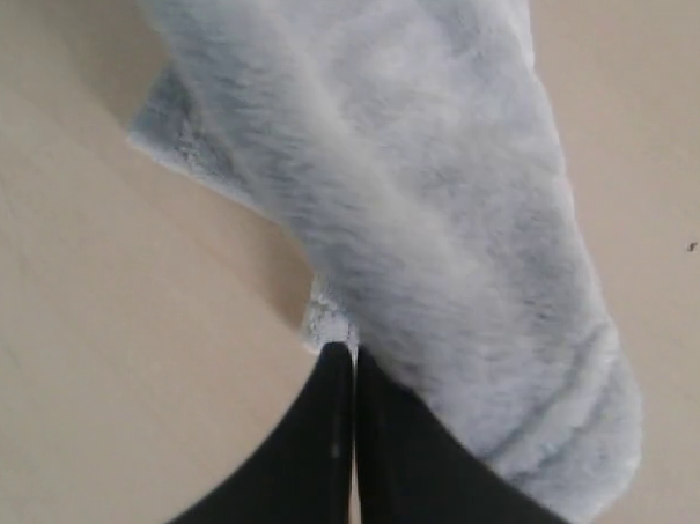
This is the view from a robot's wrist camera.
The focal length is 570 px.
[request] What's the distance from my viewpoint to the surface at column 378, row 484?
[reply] 0.075 m
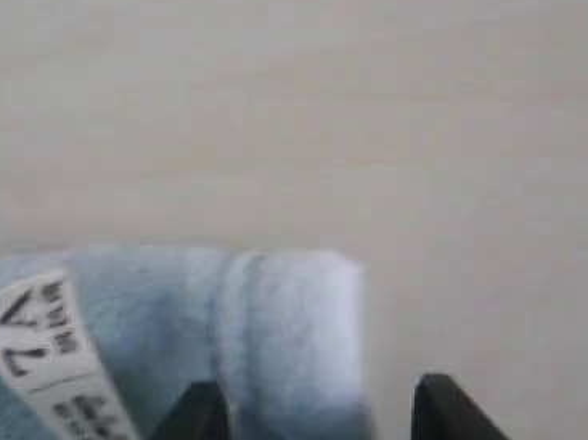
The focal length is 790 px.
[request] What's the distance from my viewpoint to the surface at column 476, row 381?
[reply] 0.137 m
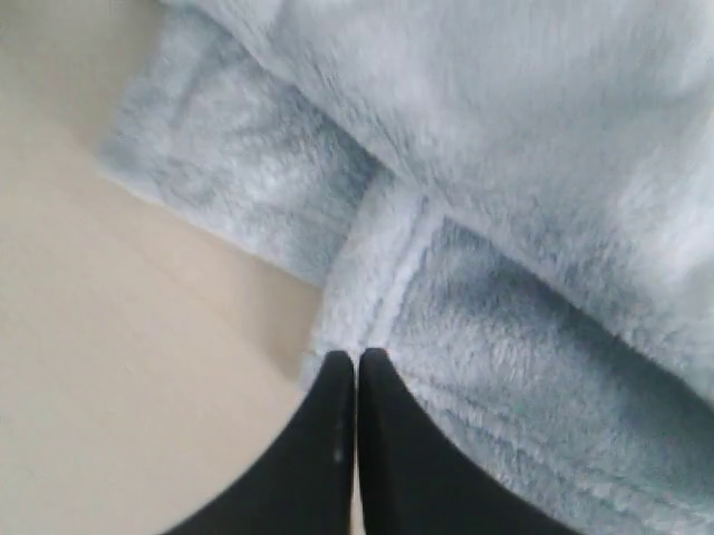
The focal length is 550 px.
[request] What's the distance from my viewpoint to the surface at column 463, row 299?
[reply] 0.153 m
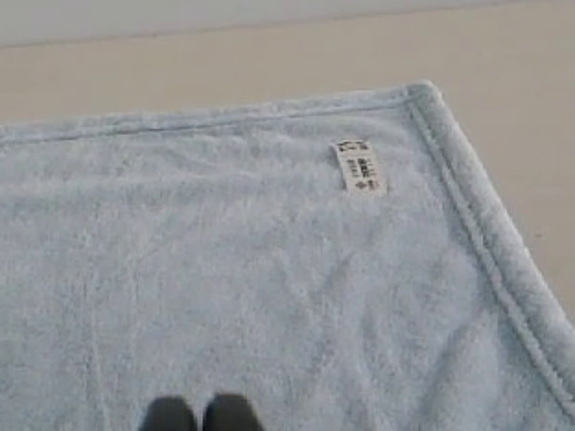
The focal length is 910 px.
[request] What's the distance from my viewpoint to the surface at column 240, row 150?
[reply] 0.519 m
